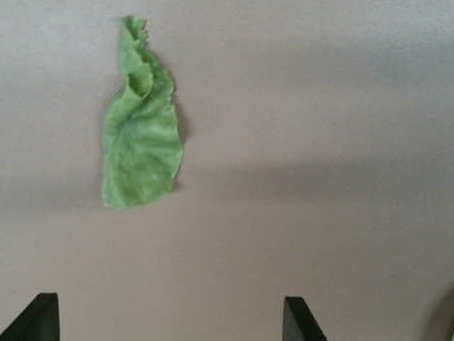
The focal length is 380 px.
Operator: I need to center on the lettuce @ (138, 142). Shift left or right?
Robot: Left.
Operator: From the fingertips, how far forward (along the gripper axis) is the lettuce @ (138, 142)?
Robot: 15.2 centimetres.
